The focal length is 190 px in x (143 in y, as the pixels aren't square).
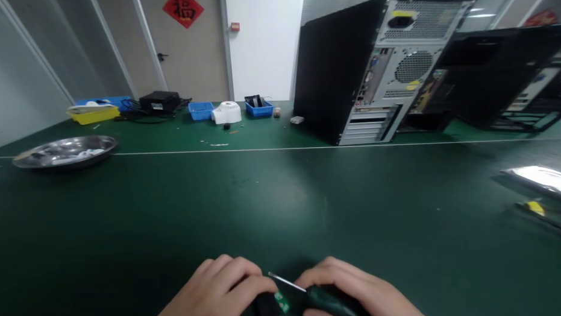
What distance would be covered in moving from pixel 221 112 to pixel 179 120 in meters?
0.193

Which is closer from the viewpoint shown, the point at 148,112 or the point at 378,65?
the point at 378,65

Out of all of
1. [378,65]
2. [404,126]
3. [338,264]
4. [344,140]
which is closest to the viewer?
[338,264]

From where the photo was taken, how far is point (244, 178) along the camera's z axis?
0.417 metres

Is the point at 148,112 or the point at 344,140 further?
the point at 148,112

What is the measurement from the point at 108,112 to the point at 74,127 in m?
0.133

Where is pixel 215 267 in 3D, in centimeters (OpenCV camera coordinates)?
(-7.3, 16.0, 21.9)

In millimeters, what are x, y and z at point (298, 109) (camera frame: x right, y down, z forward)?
(76, -284, 820)

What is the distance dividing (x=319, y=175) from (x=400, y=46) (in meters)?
0.388

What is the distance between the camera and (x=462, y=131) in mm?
742

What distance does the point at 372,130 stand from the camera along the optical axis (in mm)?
561

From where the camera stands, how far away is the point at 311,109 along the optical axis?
0.771 meters

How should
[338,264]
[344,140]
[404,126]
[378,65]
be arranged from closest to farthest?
[338,264] → [378,65] → [344,140] → [404,126]

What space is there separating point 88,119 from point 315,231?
916mm

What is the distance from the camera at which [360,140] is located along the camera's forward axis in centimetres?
58.0

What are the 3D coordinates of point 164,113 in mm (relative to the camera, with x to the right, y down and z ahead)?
(-500, -255, 740)

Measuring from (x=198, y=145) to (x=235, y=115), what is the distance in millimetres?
240

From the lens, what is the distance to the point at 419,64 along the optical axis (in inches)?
16.94

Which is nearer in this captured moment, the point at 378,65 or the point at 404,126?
the point at 378,65

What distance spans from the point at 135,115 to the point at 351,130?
2.712 feet

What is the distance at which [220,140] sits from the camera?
1.877 feet

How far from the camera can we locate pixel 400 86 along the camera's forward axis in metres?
0.465

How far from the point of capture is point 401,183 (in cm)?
42.9
